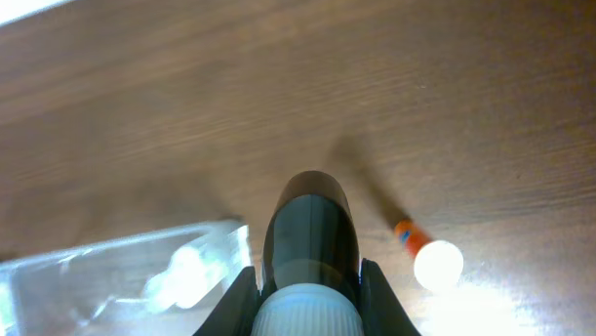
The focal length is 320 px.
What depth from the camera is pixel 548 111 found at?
1.178 feet

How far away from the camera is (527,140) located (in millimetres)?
362

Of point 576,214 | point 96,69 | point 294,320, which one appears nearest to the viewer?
point 294,320

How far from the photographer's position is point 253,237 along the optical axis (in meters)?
0.411

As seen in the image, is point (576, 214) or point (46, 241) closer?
point (576, 214)

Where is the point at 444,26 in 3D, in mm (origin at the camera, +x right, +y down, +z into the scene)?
(172, -166, 374)

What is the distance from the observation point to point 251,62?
41.0 centimetres

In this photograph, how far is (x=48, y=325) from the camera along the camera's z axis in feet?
1.510

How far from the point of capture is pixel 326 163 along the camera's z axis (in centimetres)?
39.6

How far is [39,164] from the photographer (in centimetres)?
46.1

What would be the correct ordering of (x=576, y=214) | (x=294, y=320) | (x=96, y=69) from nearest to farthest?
(x=294, y=320) → (x=576, y=214) → (x=96, y=69)

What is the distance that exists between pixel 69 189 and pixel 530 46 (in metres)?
0.629

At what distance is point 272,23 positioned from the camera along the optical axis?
0.405 metres

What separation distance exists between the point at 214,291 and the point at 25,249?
1.007ft

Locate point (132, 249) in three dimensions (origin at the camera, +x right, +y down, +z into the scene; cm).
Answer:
(-23.4, 11.5, 43.7)

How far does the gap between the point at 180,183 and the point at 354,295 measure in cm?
39.0

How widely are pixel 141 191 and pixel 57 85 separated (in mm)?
210

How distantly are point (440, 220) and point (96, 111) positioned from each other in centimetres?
48.6

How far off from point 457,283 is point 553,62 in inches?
10.75

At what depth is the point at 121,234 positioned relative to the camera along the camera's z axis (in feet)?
1.443

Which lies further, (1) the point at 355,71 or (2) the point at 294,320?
(1) the point at 355,71

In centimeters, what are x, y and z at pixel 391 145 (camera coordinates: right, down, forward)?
(11.3, -2.8, 38.4)

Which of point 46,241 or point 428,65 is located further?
point 46,241
